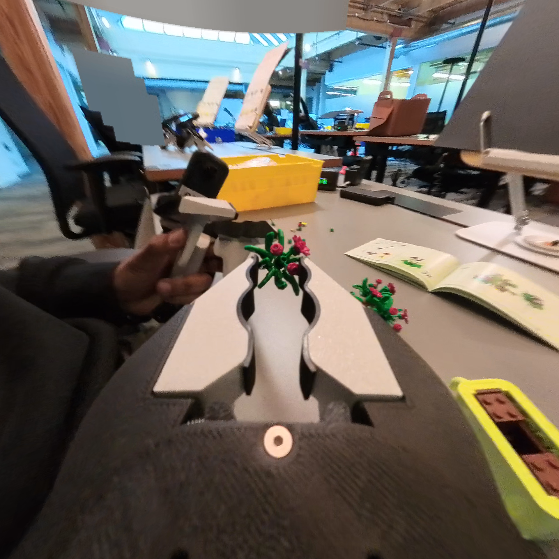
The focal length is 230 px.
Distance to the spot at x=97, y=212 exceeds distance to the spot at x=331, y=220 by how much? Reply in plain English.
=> The distance from the camera to the spot at x=97, y=212 exceeds that to the spot at x=331, y=220 by 40.2 cm.
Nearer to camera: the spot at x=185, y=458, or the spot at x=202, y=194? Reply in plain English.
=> Of the spot at x=185, y=458 and the spot at x=202, y=194, nearest the camera position is the spot at x=185, y=458.
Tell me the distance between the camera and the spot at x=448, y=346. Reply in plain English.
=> In this image, the depth of the spot at x=448, y=346 is roughly 23.0 cm.
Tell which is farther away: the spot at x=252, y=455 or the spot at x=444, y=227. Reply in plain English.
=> Between the spot at x=252, y=455 and the spot at x=444, y=227, the more distant from the lens is the spot at x=444, y=227.
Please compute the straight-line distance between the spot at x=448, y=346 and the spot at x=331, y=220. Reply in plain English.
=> The spot at x=331, y=220 lies at a distance from the spot at x=448, y=346 of about 36.5 cm.
